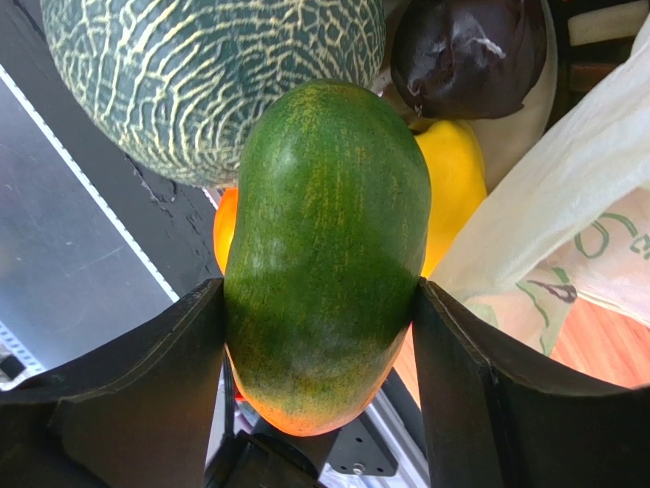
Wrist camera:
The range from the camera to the surface at [480, 450] is 0.08 m.
The range from the camera to the green-orange plastic mango seen at [329, 226] is 0.11 m.
The range from the camera to the surface at [186, 382] is 0.10 m.
The range from the camera to the surface at [611, 142] is 0.12 m.
